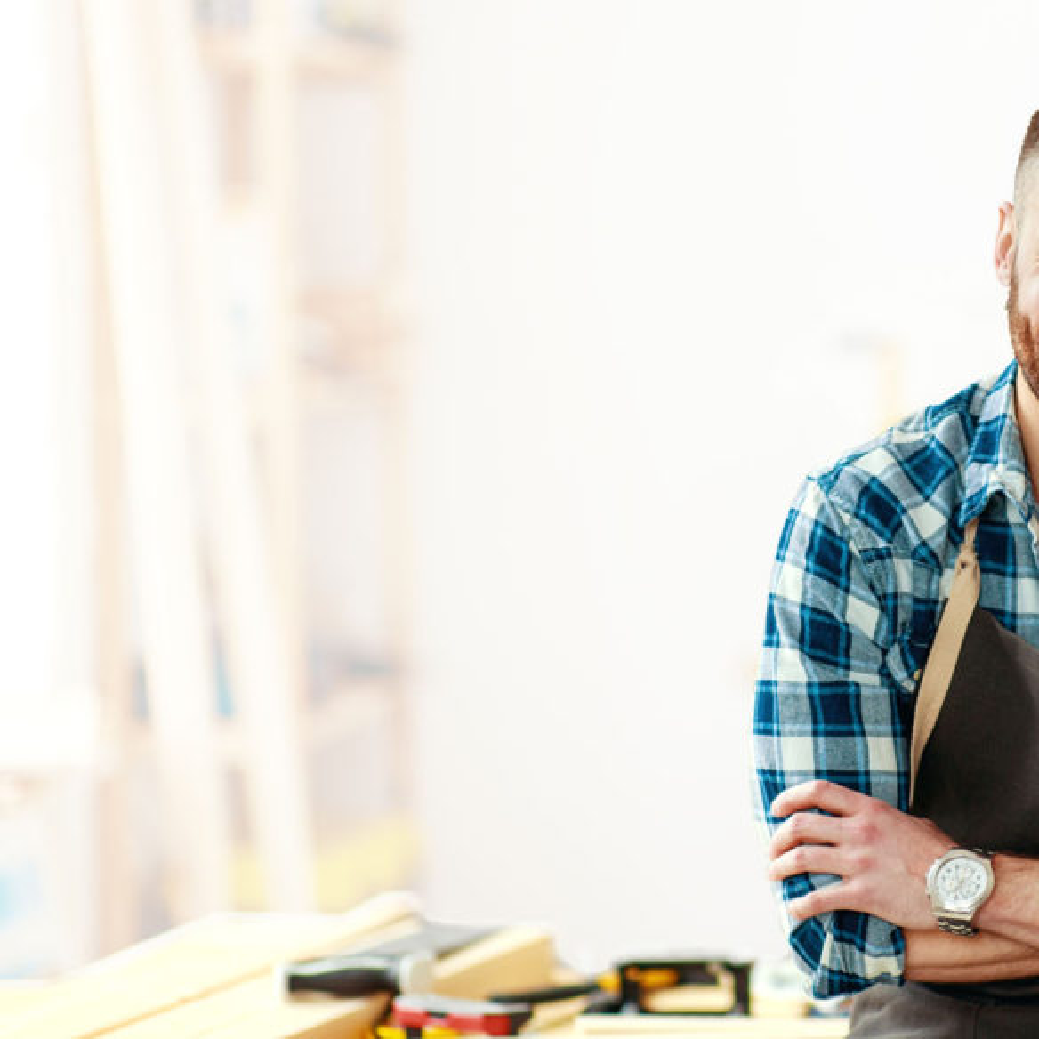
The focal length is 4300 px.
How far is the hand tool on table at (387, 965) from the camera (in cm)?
312.1
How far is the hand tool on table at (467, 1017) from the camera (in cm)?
306.2
